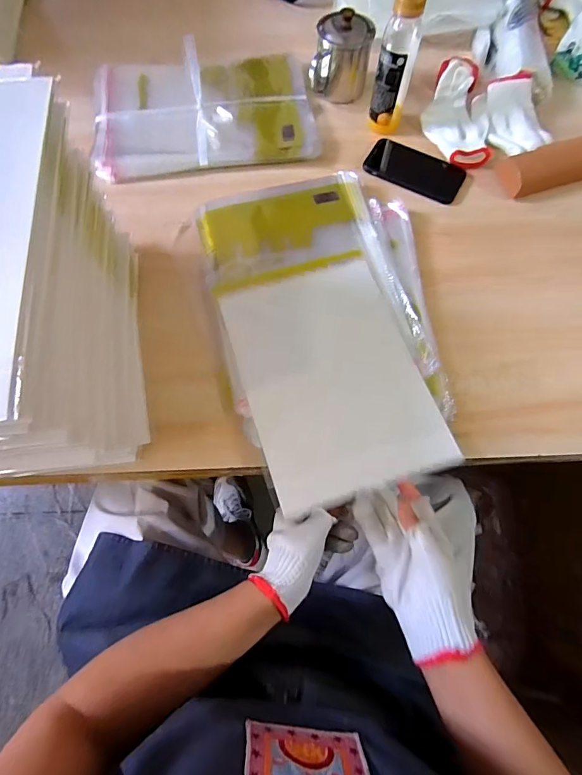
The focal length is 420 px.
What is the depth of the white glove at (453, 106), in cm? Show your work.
Endpoints: (450, 58), (467, 169)
Physical size ~ 18.0 cm
Size in the image = sqrt((467 - 450)**2 + (169 - 58)**2) = 112 px
Depth = focal length * physical size / size in the image = 420 * 18.0 / 112 = 67.5 cm
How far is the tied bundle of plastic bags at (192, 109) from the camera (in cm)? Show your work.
Endpoints: (93, 123), (308, 97)
Physical size ~ 35.2 cm
Size in the image = sqrt((308 - 93)**2 + (123 - 97)**2) = 217 px
Depth = focal length * physical size / size in the image = 420 * 35.2 / 217 = 68.1 cm
